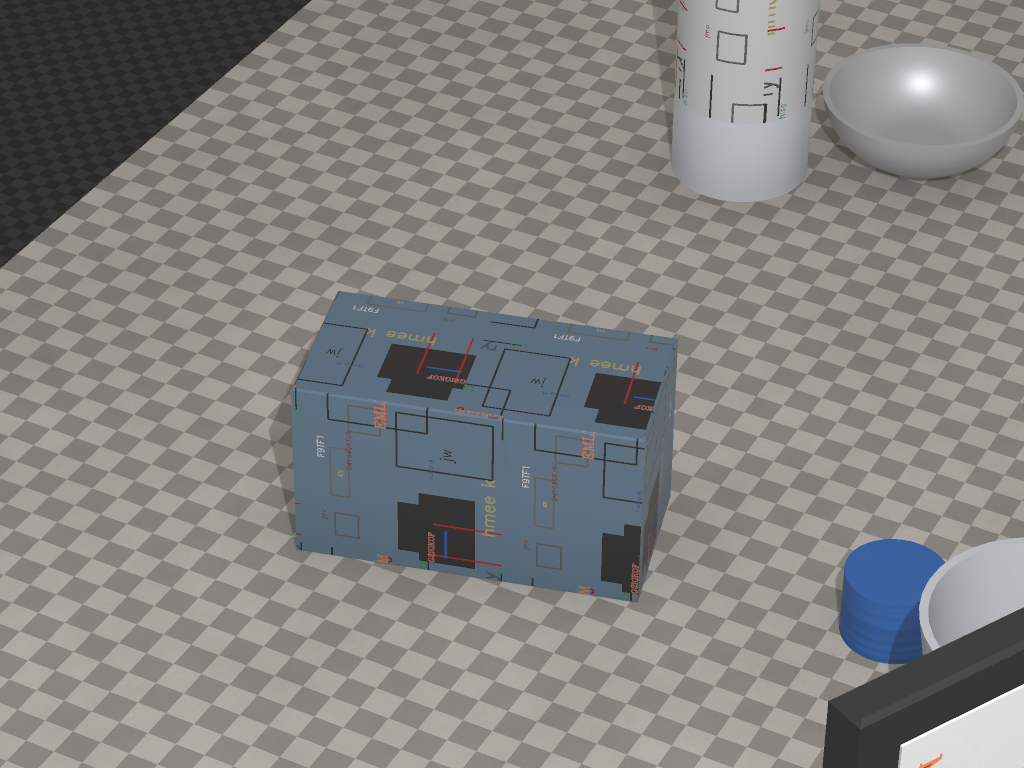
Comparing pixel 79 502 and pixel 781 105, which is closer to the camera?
pixel 79 502

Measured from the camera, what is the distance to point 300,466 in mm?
1209

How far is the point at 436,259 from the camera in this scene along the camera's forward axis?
1.389 m

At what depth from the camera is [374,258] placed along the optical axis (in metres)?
1.389

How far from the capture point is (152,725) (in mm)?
1156

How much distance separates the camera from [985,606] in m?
1.114

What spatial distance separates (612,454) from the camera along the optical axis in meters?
1.173

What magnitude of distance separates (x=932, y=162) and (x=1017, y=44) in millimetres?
149

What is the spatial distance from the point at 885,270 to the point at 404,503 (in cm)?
28.1

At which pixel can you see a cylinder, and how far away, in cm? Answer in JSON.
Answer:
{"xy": [885, 599], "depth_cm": 117.2}

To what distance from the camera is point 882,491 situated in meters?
1.266

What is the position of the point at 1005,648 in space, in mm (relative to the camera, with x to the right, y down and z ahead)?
(80, 43, 532)

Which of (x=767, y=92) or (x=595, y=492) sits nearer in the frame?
(x=595, y=492)

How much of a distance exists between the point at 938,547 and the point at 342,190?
336mm

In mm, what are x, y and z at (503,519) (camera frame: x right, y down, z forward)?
(-3, 49, 1202)

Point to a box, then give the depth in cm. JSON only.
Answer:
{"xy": [484, 444], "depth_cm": 118.3}

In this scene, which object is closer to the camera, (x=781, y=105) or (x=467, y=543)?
(x=467, y=543)

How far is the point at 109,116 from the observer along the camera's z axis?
2.632m

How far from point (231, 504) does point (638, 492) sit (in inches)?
6.71
